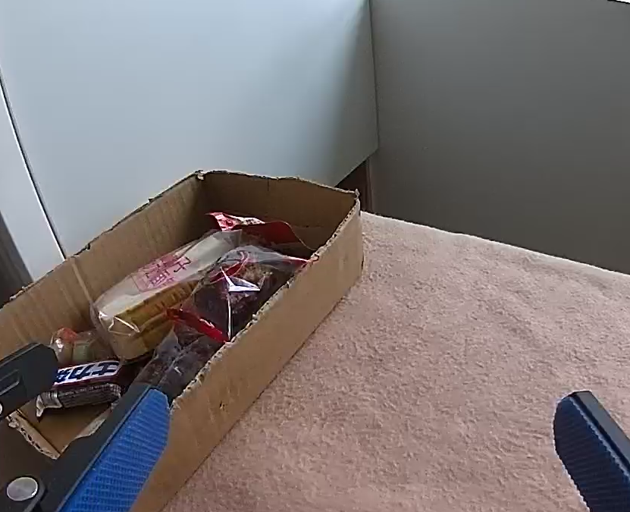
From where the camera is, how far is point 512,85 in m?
0.67

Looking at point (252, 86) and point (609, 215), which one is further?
point (609, 215)

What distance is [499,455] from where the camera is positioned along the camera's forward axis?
0.22 m

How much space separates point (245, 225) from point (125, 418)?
8.13 inches

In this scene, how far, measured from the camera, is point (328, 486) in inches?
8.57

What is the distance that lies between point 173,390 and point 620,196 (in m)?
0.74

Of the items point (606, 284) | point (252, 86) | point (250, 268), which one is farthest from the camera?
point (252, 86)

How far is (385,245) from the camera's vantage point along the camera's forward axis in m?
0.38

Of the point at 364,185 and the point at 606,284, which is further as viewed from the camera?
the point at 364,185

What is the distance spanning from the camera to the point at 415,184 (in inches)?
34.47

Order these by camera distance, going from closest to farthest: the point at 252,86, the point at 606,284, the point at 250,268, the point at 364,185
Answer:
the point at 250,268 → the point at 606,284 → the point at 252,86 → the point at 364,185

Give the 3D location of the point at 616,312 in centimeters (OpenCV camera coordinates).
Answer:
(21.5, 4.1, 28.3)

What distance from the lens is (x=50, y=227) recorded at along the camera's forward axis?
0.37 metres

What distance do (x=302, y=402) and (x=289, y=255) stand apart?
0.295 feet

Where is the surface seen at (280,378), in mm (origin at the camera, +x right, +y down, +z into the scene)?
(-22, 76, 284)

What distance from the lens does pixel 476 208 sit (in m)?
0.83

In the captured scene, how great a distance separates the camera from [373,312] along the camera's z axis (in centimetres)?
32.2

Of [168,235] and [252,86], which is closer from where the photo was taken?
[168,235]

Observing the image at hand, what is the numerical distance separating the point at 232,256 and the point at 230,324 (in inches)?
1.64

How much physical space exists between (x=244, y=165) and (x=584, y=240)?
597 mm

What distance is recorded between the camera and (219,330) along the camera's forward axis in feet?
0.78

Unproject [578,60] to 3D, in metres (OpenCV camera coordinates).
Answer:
(0.399, -0.305, 0.591)

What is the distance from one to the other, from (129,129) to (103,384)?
255mm
